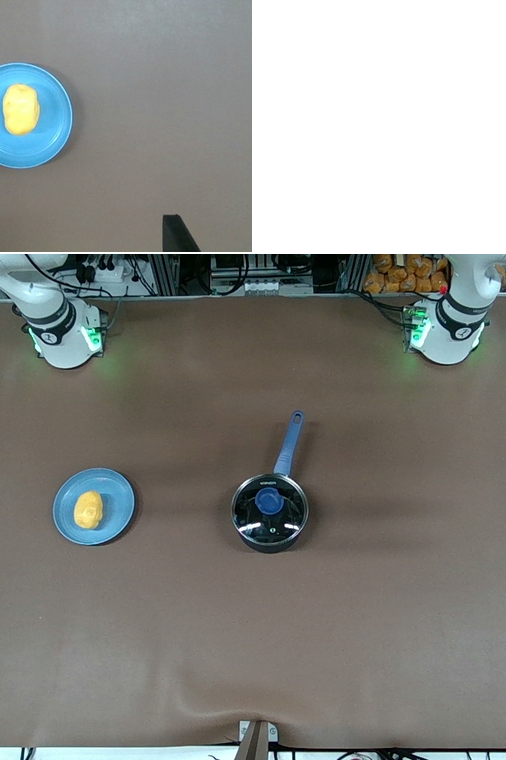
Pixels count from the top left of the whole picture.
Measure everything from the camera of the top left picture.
- Longest visible extent of the potato @ column 21, row 109? Write numbers in words.
- ninety-one millimetres
- Judging by the image, how wide do you think the potato @ column 21, row 109 is? Write numbers in words.
- sixty-four millimetres
- distance from camera to the potato @ column 21, row 109? Write numbers in words.
- five hundred ninety-one millimetres
